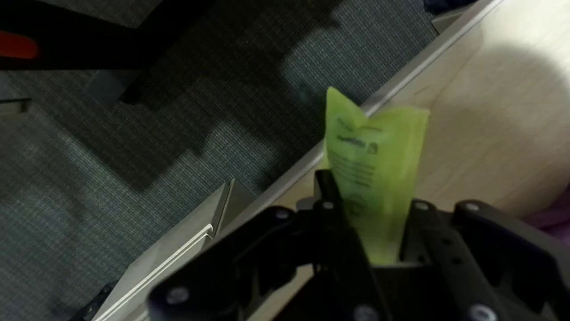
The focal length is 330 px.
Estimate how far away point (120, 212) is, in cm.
103.2
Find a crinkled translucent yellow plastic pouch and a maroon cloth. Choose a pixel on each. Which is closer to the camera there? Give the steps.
Crinkled translucent yellow plastic pouch: pixel (372, 145), depth ≈ 13.3 cm
Maroon cloth: pixel (551, 220), depth ≈ 20.6 cm
Comparison: 13.3 < 20.6
Answer: crinkled translucent yellow plastic pouch
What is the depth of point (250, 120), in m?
1.001
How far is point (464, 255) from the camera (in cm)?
9.2
